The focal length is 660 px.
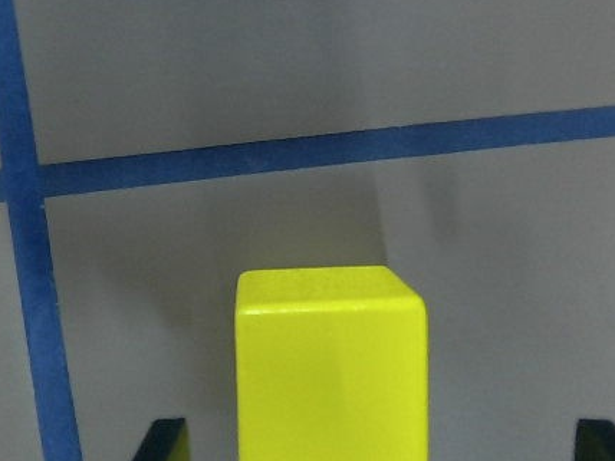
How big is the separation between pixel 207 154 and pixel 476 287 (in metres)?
0.09

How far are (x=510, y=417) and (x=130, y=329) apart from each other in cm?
12.6

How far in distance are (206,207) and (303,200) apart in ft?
0.10

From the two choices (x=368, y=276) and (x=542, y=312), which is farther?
(x=542, y=312)

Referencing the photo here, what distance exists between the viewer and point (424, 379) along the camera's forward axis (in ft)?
0.52

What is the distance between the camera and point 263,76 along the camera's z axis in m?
0.20

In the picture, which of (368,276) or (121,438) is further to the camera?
(121,438)

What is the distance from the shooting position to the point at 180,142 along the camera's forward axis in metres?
0.20

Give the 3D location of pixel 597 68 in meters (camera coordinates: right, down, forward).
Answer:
(0.091, -0.051, 0.206)

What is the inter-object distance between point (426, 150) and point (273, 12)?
0.204 ft

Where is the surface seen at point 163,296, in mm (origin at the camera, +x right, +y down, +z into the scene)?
(-44, 20, 204)

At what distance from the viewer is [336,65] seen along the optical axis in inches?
7.87

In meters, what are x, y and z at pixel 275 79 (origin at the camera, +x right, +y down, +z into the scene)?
(-0.010, -0.045, 0.199)

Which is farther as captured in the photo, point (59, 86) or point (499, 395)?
point (499, 395)

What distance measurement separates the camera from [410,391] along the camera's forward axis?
0.519ft

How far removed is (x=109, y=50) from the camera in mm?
194

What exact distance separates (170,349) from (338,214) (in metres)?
0.07

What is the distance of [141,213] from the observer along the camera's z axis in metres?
0.20

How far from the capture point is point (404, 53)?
0.660ft

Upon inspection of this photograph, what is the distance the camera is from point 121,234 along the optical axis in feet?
0.66

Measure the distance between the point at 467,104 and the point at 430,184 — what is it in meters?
0.03
